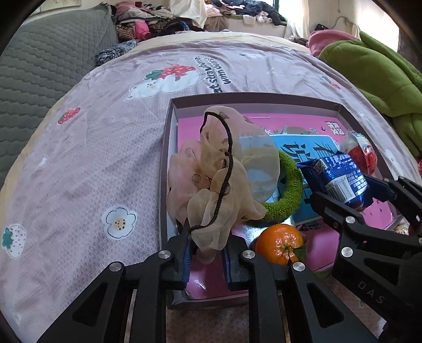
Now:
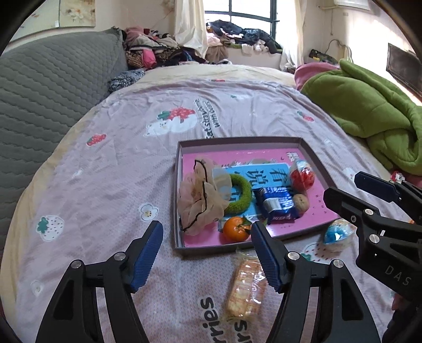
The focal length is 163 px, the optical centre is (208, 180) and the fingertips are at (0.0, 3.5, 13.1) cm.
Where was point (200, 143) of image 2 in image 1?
[204, 100]
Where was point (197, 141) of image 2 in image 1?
[200, 97]
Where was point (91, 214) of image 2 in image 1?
[49, 222]
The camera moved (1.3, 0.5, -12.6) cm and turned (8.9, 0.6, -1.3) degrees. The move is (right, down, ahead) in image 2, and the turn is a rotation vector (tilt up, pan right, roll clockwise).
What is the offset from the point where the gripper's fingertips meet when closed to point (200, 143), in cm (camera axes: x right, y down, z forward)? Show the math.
Match in image 1: (204, 100)
Lens distortion: too large to triangulate
Depth by eye ≈ 34.1 cm
Right of the camera ≈ -1.8 cm
Down from the camera ≈ -8.1 cm
Offset = (right, down, depth) - fingertips = (-1.8, -8.1, 34.1) - (0.0, 3.5, 13.1) = (-1.8, -11.6, 21.0) cm
Would the fingertips close on that exact spot? no
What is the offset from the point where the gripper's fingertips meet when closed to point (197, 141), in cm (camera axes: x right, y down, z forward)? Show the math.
Match in image 1: (200, 97)
Lens distortion: too large to triangulate
Depth by eye ≈ 33.7 cm
Right of the camera ≈ -2.3 cm
Down from the camera ≈ -8.4 cm
Offset = (right, down, depth) - fingertips = (-2.3, -8.4, 33.7) - (0.0, 3.5, 13.1) = (-2.3, -11.9, 20.6) cm
Would the fingertips close on that exact spot? no
